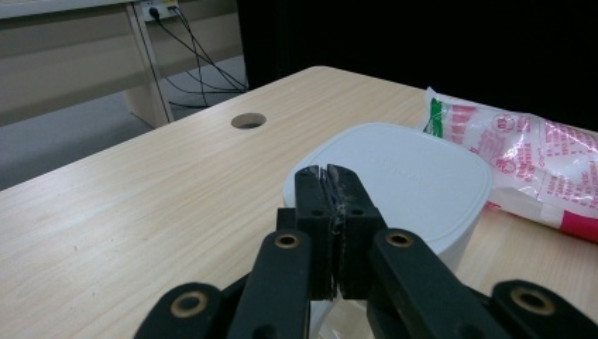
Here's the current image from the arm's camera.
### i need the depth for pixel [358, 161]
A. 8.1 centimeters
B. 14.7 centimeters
B. 14.7 centimeters

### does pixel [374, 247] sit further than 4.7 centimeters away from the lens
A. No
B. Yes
B. Yes

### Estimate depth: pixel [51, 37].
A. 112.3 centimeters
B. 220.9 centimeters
A. 112.3 centimeters

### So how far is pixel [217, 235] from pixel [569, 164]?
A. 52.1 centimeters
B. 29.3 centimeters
B. 29.3 centimeters

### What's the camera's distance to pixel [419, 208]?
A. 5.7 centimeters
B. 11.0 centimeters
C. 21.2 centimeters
B. 11.0 centimeters

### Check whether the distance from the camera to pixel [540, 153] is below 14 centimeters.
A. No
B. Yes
A. No

